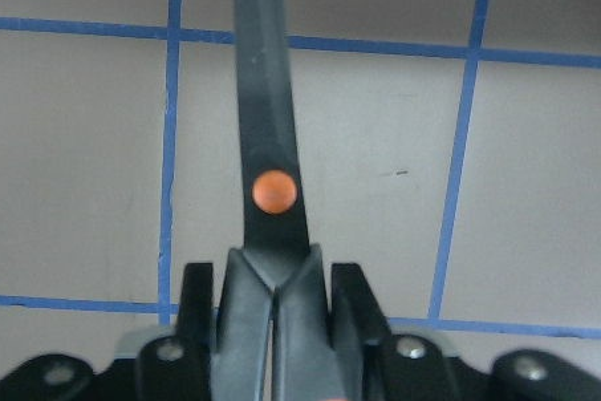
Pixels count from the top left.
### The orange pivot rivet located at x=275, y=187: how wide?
0.011 m

